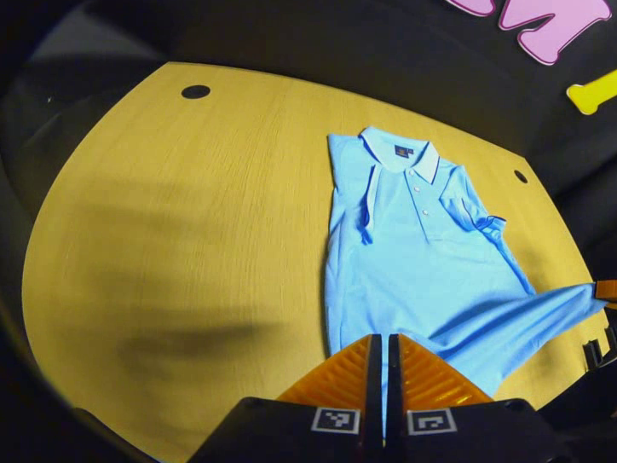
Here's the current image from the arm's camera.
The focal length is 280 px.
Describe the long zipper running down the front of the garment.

The garment has no long zipper; it has a short placket with buttons near the collar.

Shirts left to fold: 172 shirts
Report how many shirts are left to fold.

There are 172 shirts left to fold.

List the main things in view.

Light blue polo shirt, wooden table, orange and black gripper fingers, black-and-white markers, pink and yellow shapes

Which of the spot at pixel (293, 78) and the spot at pixel (340, 216) is at the front, depth-wise?

the spot at pixel (340, 216)

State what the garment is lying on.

A wooden tabletop

Quick one: depth of the wooden table at (183, 244)? A rough figure will do.

27 centimeters

